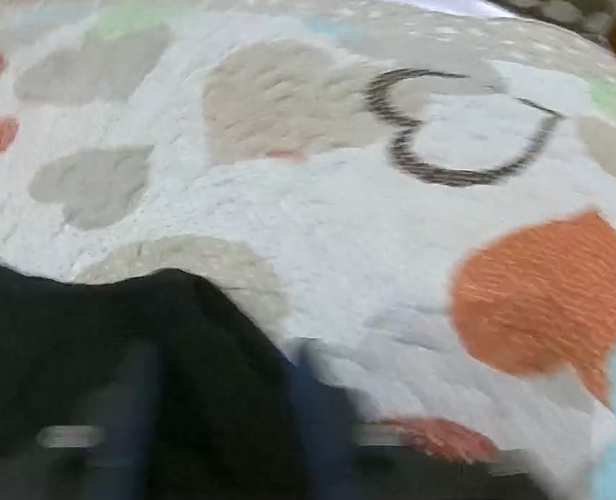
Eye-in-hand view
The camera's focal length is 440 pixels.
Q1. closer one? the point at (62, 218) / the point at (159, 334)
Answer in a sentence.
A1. That's the point at (159, 334).

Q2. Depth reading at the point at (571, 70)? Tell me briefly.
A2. Depth: 30.1 centimeters.

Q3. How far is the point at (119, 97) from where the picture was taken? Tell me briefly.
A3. Estimated at 25.1 centimeters.

